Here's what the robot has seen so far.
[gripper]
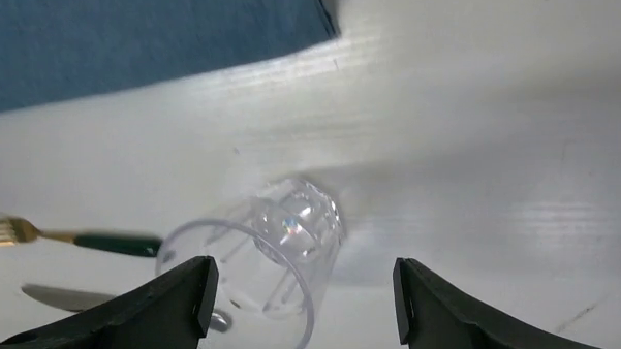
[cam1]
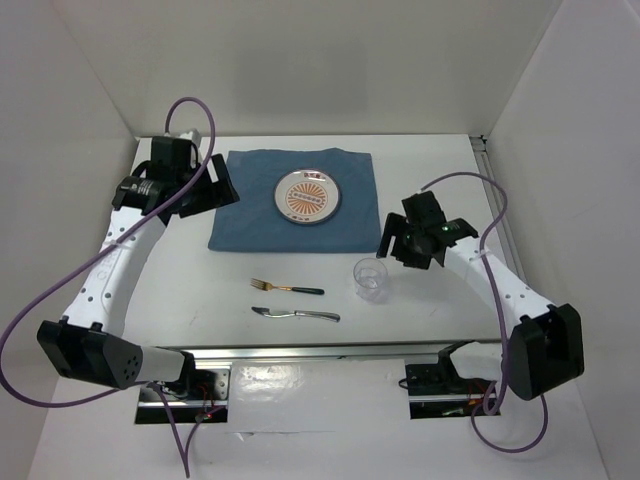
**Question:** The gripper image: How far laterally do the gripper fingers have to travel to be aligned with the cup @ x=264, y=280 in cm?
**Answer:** left by 3.4 centimeters

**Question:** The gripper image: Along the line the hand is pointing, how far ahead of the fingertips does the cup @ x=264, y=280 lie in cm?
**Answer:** 7.0 centimeters

